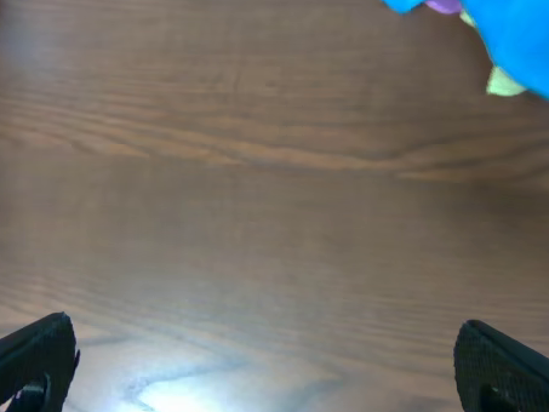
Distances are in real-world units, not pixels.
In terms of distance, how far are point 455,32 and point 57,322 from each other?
1.395ft

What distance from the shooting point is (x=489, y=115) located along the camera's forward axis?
360 mm

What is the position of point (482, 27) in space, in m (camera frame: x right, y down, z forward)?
(0.191, -0.164, 0.363)

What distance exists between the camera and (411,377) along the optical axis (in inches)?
12.29

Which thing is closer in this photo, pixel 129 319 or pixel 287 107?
pixel 129 319

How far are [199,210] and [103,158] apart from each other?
12.9cm

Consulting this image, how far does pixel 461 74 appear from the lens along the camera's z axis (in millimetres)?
375

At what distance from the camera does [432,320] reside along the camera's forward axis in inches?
12.64

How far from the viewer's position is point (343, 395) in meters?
0.317

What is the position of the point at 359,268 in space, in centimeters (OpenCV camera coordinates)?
(7.3, 5.4, 34.2)

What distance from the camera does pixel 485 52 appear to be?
37.7 centimetres

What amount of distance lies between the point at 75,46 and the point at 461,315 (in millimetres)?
506

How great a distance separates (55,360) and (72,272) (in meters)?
0.339

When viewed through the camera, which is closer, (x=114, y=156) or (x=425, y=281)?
(x=425, y=281)

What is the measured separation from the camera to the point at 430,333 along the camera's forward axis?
0.319m

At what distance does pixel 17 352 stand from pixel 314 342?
0.929ft

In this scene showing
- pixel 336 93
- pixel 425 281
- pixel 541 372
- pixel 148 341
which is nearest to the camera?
pixel 541 372

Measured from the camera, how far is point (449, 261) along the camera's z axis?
1.088ft

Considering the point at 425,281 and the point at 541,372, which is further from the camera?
the point at 425,281

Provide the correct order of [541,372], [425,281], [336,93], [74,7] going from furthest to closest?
[74,7]
[336,93]
[425,281]
[541,372]

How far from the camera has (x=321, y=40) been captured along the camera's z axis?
41.2 cm

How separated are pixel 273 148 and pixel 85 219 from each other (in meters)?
0.207

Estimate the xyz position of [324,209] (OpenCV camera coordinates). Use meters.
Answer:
(0.045, 0.003, 0.361)
